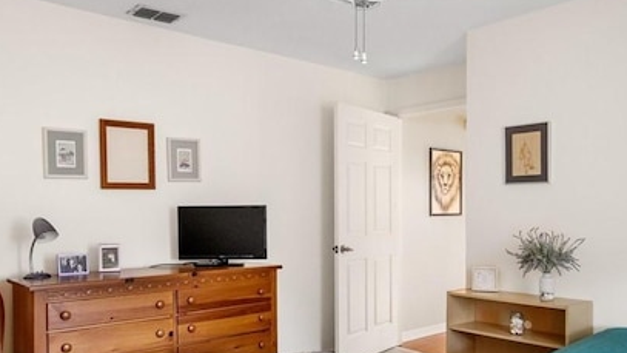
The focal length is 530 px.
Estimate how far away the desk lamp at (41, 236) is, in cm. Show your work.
Edge pixels: (43, 217), (34, 280)
Physical size ≈ 34.2 cm
Size in pixels = sqrt((43 - 34)^2 + (280 - 217)^2) = 64 px
Distance = focal length * physical size / size in pixels = 530 * 34.2 / 64 = 283.2 cm
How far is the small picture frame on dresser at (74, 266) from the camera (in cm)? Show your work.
Edge pixels: (56, 265), (88, 265)
Physical size ≈ 17.8 cm
Size in pixels = 88 - 56 = 32 px
Distance = focal length * physical size / size in pixels = 530 * 17.8 / 32 = 294.8 cm
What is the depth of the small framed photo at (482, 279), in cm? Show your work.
Edge pixels: (469, 279), (498, 279)
Physical size ≈ 18.6 cm
Size in pixels = 498 - 469 = 29 px
Distance = focal length * physical size / size in pixels = 530 * 18.6 / 29 = 339.9 cm
